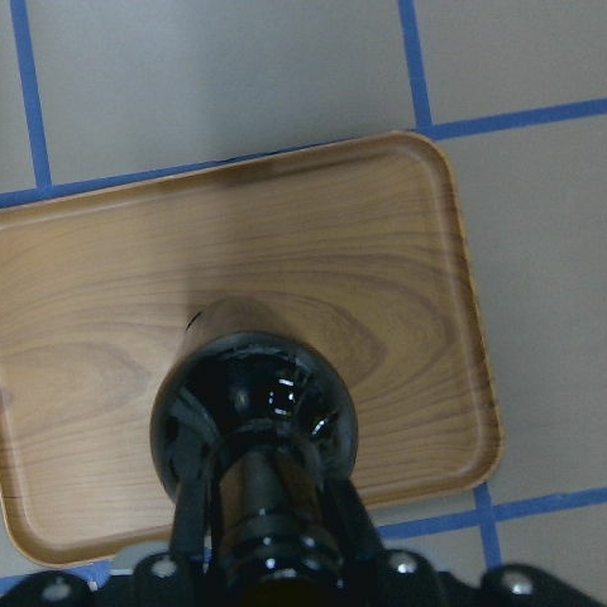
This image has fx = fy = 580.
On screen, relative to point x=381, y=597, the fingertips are higher.
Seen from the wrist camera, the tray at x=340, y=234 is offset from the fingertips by 6.4 cm to the right.
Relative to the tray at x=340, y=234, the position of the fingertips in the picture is lower.
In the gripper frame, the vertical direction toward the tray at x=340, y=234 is up.
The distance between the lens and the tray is 36.9 cm.
